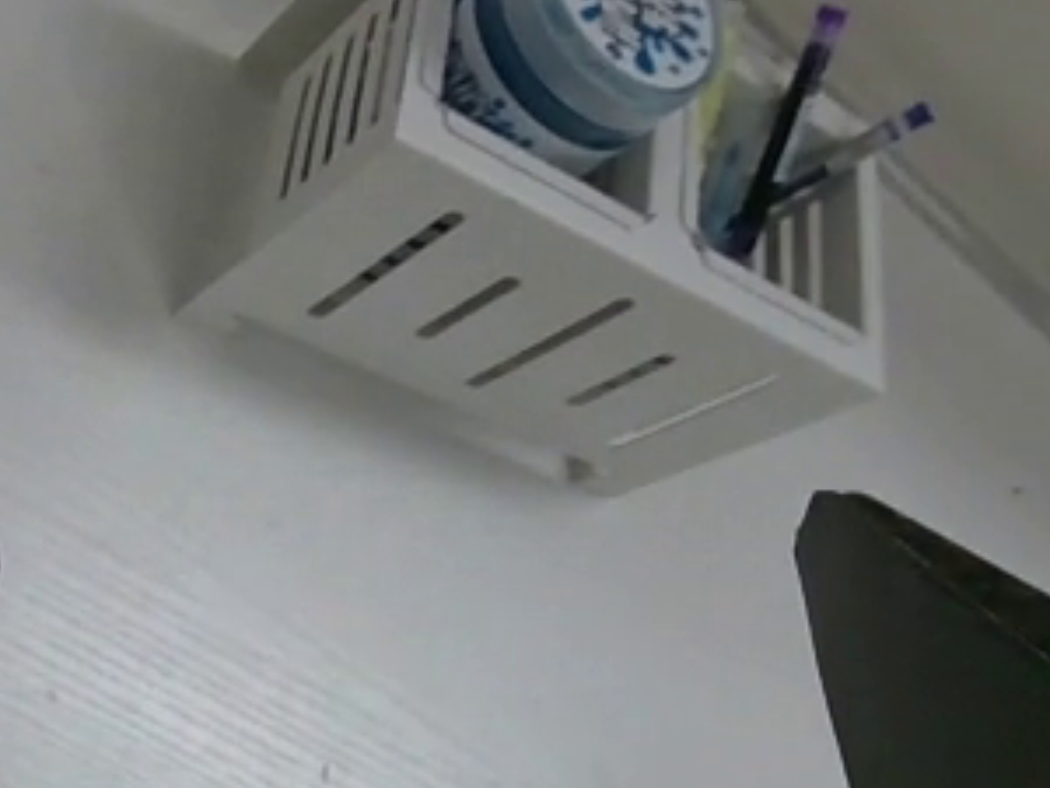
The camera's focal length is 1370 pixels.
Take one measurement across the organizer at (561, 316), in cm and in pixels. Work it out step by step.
Actual span ≈ 21.8 cm
Opposite edges: (261, 38), (781, 431)
Span in pixels = √((781 − 261)² + (431 − 38)²) = 652 px
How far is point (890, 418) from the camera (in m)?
0.645
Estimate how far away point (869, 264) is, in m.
0.443
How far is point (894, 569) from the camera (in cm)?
12.2
